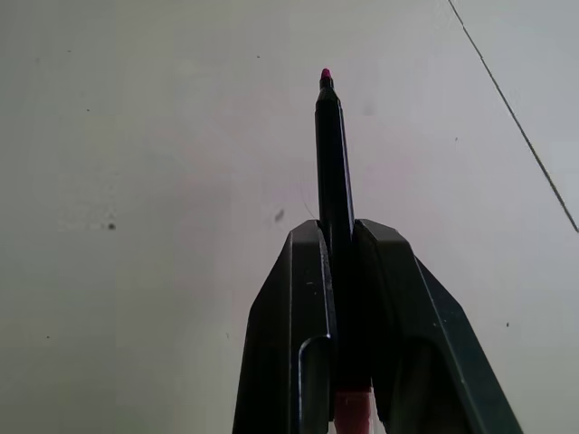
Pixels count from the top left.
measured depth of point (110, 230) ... 157 mm.
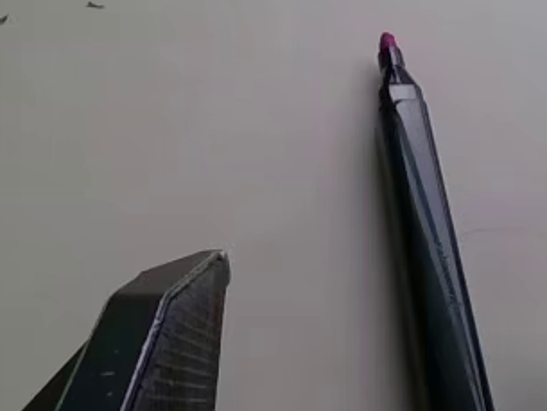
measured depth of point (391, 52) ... 146 mm.
